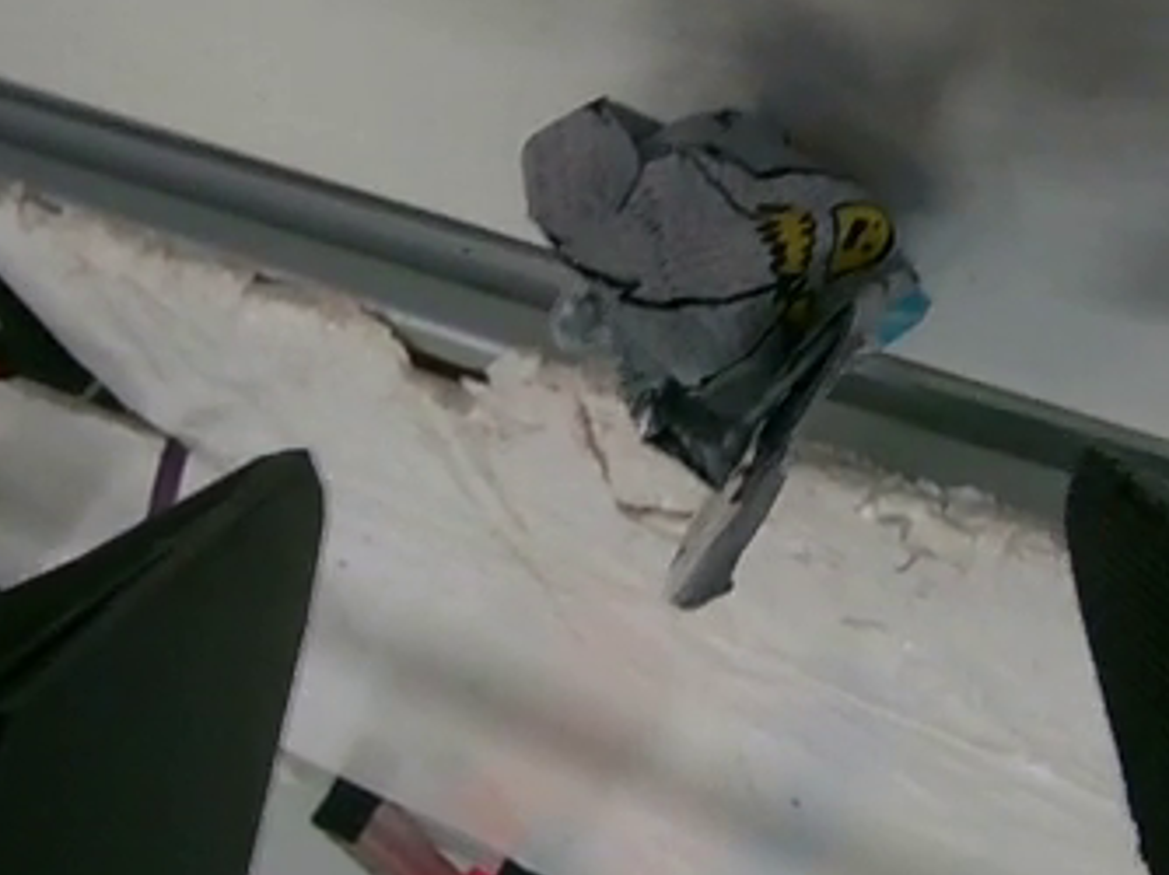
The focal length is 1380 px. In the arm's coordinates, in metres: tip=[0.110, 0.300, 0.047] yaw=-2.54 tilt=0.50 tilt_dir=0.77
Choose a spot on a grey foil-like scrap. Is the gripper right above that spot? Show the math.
Grey foil-like scrap: pixel (708, 288)
Where the gripper would land: (686, 457)
Offset right in the picture ≈ -0.001 m
Offset up in the picture ≈ 0.022 m
Picture right, in the arm's axes = (cos(yaw), sin(yaw)) = (cos(-2.54), sin(-2.54)) = (-0.824, -0.566)
Picture up, in the arm's axes = (-sin(yaw), cos(yaw)) = (0.566, -0.824)
Move = offset right × picture right + offset up × picture up = -0.001 × (-0.824, -0.566) + 0.022 × (0.566, -0.824) = (0.013, -0.018) m
Target = tip + move = (0.110, 0.300) + (0.013, -0.018) = (0.123, 0.282) m
Distance to move = √(0.013² + (-0.018)²) = 0.022 m
Lined up (within 0.02 m)? 0.022 ≥ 0.02, so no
